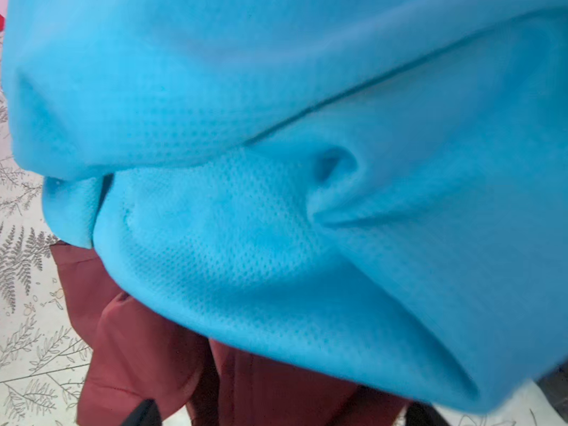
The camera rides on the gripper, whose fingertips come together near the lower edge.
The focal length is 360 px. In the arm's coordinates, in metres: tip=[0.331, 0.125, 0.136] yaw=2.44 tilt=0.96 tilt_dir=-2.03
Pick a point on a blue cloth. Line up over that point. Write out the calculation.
Blue cloth: pixel (241, 88)
Spot straight below the gripper: (351, 408)
Gap right in the picture ≈ 0.016 m (measured in the arm's xy plane; from this camera angle, the point appears left of the landing spot)
Gap up in the picture ≈ 0.046 m
Picture right, in the arm's axes = (cos(yaw), sin(yaw)) = (cos(2.44), sin(2.44)) = (-0.764, 0.645)
Picture up, in the arm's axes = (-sin(yaw), cos(yaw)) = (-0.645, -0.764)
Move = gap right × picture right + gap up × picture up = 0.016 × (-0.764, 0.645) + 0.046 × (-0.645, -0.764) = (-0.042, -0.025) m
New position = tip + move = (0.331, 0.125) + (-0.042, -0.025) = (0.289, 0.100) m
Distance to move = √((-0.042)² + (-0.025)²) = 0.049 m
Lined up already (within 0.02 m)? 0.049 ≥ 0.02, so no
